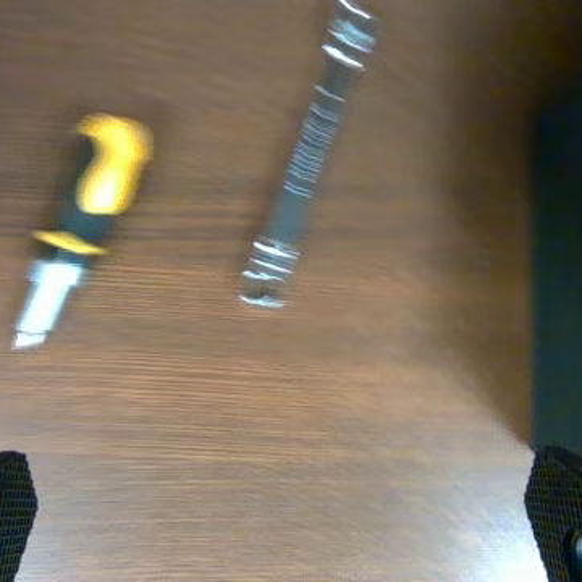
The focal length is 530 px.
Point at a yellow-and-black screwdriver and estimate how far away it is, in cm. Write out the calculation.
Location: (101, 193)
Opposite edges: (31, 346), (123, 118)
Size in pixels = sqrt((123 - 31)^2 + (346 - 118)^2) = 246 px
Actual size ≈ 12.0 cm
Depth = focal length * actual size / size in pixels = 530 * 12.0 / 246 = 25.9 cm
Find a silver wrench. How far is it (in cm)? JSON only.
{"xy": [341, 57], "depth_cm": 28.4}
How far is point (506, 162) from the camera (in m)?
0.284
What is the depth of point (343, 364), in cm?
26.8
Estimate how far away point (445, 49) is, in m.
0.288
